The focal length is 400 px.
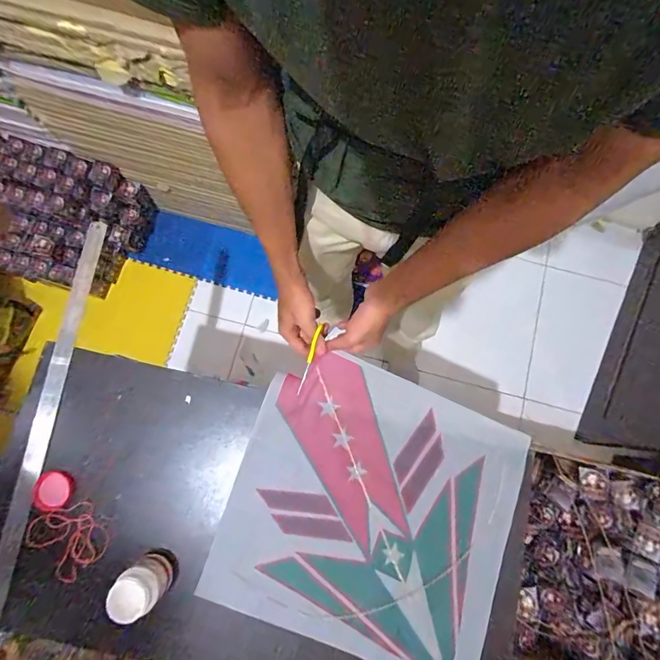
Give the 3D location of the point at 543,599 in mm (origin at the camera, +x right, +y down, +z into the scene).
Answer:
(448, 566, 835)

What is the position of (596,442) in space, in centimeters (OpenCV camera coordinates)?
(88.8, 37.5, 132.6)

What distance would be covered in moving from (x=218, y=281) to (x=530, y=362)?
1141 mm

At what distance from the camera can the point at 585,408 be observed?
4.540 ft

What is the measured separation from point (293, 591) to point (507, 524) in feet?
1.104

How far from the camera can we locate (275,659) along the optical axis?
0.722m

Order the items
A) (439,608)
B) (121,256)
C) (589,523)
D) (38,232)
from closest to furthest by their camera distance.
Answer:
1. (439,608)
2. (589,523)
3. (38,232)
4. (121,256)

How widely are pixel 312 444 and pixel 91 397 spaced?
14.04 inches

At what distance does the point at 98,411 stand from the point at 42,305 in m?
1.052

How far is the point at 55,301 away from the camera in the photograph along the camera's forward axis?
4.790ft

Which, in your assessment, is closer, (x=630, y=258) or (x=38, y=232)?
(x=38, y=232)

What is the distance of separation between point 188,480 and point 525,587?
74.5cm

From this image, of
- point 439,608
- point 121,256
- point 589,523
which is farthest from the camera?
point 121,256

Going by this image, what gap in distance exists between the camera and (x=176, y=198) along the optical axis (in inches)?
50.55

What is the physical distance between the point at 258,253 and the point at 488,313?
886mm

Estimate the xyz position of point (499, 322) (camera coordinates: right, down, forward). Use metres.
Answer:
(0.632, -0.028, 1.483)

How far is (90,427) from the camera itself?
61.9cm

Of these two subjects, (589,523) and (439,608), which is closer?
(439,608)

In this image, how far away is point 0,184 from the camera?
115.4 centimetres

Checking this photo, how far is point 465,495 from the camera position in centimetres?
61.1

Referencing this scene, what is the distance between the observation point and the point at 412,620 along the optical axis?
57.4cm

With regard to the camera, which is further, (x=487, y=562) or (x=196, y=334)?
(x=196, y=334)

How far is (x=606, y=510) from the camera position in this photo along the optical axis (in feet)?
2.822
